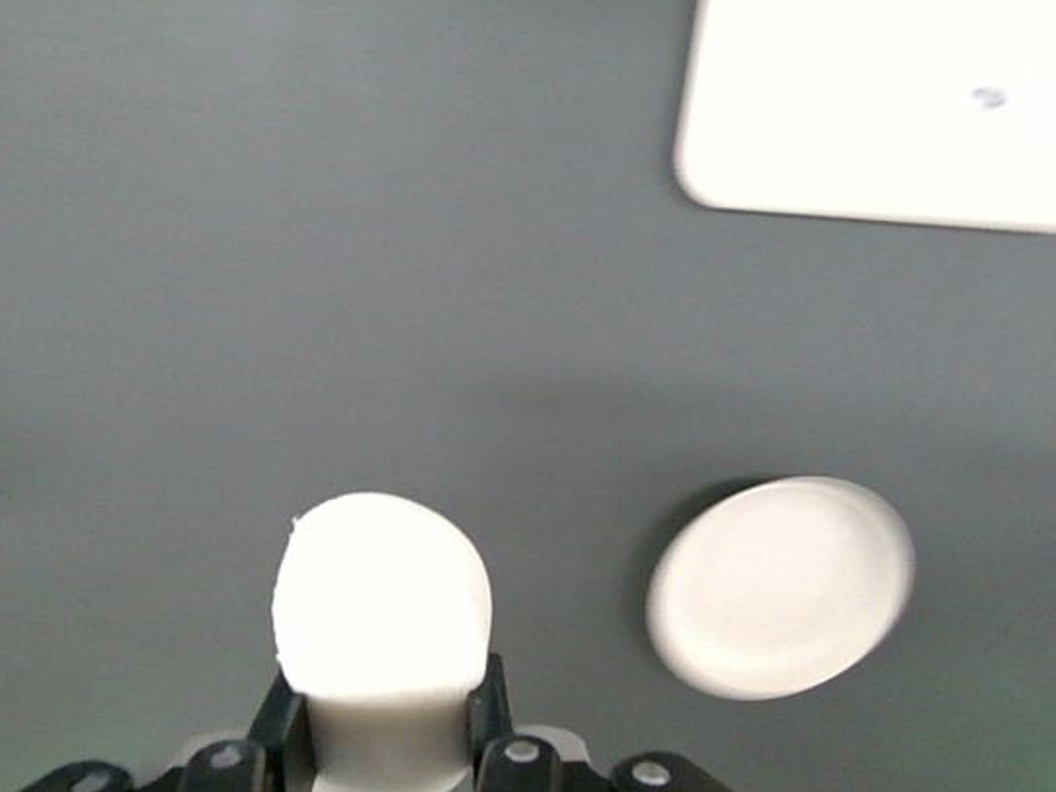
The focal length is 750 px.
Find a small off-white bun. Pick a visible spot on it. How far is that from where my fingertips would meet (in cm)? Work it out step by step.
Where the fingertips would meet: pixel (394, 729), depth ≈ 16.4 cm
Small off-white bun: pixel (382, 601), depth ≈ 14.3 cm
Ahead = object depth - fingertip depth = 14.3 - 16.4 = -2.1 cm
Right of the fingertips ≈ -0.1 cm
Down from the fingertips ≈ -3.3 cm
Straight-line distance = √(ahead² + right² + down²) = √((-2.1)² + (-0.1)² + (-3.3)²) = 3.9 cm
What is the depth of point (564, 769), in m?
0.12
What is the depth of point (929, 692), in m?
0.66
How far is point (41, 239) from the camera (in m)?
0.52
